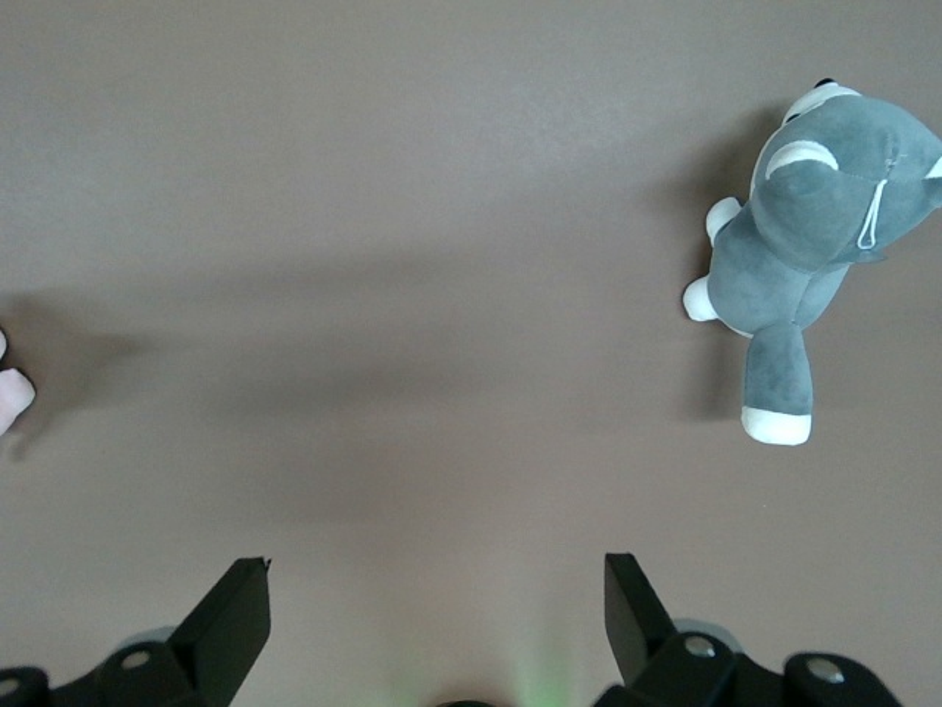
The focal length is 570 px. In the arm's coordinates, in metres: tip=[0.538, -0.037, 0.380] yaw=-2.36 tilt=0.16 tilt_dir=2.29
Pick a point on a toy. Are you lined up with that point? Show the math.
Toy: pixel (848, 173)
Going straight down, the gripper lands at: (462, 308)
Error right in the picture ≈ 0.251 m
Error up in the picture ≈ 0.115 m
Picture right, in the arm's axes = (cos(yaw), sin(yaw)) = (cos(-2.36), sin(-2.36)) = (-0.710, -0.704)
Picture up, in the arm's axes = (-sin(yaw), cos(yaw)) = (0.704, -0.710)
Move = error right × picture right + error up × picture up = 0.251 × (-0.710, -0.704) + 0.115 × (0.704, -0.710) = (-0.097, -0.258) m
Goal = tip + move = (0.538, -0.037) + (-0.097, -0.258) = (0.441, -0.295) m
Length of the move = √((-0.097)² + (-0.258)²) = 0.276 m
Lined up (within 0.02 m)? 0.276 ≥ 0.02, so no
